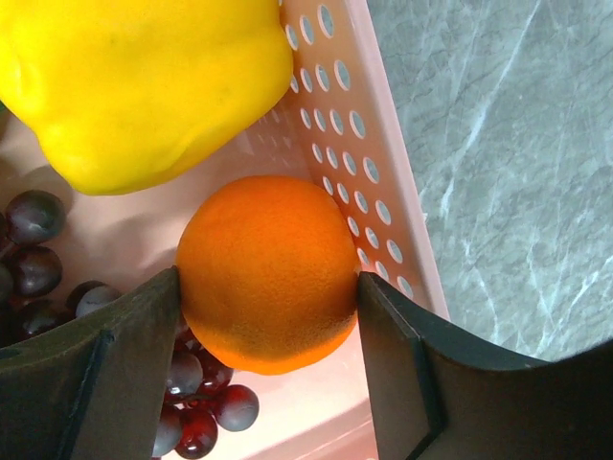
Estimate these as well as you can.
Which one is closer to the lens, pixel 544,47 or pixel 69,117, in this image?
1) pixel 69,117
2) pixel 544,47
1
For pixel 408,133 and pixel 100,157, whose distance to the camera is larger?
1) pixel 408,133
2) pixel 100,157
1
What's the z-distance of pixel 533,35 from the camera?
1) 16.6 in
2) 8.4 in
2
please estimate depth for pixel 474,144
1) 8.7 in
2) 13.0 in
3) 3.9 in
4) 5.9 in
1
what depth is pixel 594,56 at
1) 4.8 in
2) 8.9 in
2
